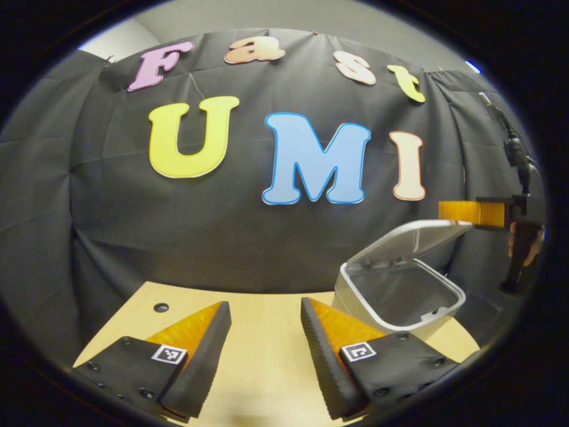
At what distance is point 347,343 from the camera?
81 mm

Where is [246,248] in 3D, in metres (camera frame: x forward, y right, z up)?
(0.588, -0.121, -0.126)

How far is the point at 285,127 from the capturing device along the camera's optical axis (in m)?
0.542

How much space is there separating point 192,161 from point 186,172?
46 millimetres

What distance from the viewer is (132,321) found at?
343 mm

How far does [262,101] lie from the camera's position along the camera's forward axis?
53.4cm

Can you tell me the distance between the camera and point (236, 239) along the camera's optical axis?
0.579 m

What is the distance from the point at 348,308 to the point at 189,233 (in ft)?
1.693

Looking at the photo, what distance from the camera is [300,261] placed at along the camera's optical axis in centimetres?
61.7

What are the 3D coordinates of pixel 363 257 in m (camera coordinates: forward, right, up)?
(0.333, 0.152, -0.094)

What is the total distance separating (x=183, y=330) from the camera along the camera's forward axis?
0.088 meters

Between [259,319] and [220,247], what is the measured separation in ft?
0.969

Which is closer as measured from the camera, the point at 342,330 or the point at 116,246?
the point at 342,330

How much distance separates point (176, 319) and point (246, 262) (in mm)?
323

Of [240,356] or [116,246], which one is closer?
[240,356]

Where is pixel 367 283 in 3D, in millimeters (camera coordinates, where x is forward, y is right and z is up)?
(337, 173, -157)

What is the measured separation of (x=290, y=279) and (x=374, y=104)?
2.706 feet

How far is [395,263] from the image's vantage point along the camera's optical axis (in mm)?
357

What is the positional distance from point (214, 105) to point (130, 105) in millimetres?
381

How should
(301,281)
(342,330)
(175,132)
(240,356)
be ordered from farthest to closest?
(301,281) → (175,132) → (240,356) → (342,330)

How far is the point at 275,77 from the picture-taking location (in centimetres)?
52.8

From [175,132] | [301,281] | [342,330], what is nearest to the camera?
[342,330]

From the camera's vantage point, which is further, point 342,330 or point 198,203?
point 198,203
